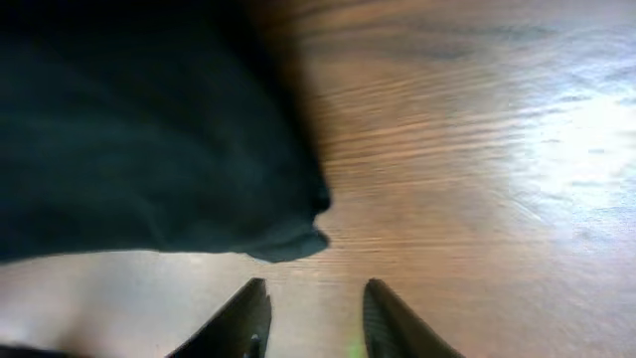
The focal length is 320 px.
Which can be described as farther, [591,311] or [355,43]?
[591,311]

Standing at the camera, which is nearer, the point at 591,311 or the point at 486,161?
the point at 486,161

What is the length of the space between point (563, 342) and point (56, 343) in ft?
1.869

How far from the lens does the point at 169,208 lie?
0.148 meters

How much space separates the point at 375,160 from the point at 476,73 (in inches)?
1.57

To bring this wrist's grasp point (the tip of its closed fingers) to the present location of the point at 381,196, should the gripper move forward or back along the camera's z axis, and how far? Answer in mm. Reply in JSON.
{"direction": "forward", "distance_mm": 24}

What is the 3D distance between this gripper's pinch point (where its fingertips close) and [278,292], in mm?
99

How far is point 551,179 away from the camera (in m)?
0.098

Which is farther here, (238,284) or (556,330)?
(238,284)

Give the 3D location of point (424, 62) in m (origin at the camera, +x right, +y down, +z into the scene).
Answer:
(0.029, -0.030, 0.084)

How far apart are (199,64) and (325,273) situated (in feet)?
0.369

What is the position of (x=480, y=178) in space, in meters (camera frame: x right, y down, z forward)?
(0.053, 0.000, 0.103)

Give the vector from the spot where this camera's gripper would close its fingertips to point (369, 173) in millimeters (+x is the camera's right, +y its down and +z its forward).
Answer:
(19, -36, 18)

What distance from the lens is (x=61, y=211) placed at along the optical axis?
176mm

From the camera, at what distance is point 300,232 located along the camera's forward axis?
13.9 centimetres

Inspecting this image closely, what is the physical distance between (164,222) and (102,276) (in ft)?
0.417

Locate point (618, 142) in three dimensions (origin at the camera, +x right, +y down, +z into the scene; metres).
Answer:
(0.081, -0.009, 0.086)

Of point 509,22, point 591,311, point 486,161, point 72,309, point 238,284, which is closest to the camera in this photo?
point 509,22

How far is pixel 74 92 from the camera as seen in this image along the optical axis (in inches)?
4.55

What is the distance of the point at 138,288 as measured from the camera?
0.235 meters

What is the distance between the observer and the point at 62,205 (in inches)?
6.76

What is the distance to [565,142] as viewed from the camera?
0.089 meters

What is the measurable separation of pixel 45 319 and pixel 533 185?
49.0 centimetres

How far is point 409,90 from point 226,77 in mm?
54

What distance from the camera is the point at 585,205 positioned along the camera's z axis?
101mm

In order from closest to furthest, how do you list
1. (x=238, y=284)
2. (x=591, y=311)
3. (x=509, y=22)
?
(x=509, y=22)
(x=591, y=311)
(x=238, y=284)

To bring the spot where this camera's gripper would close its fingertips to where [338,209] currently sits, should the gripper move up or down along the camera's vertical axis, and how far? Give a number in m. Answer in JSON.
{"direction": "up", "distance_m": 0.022}
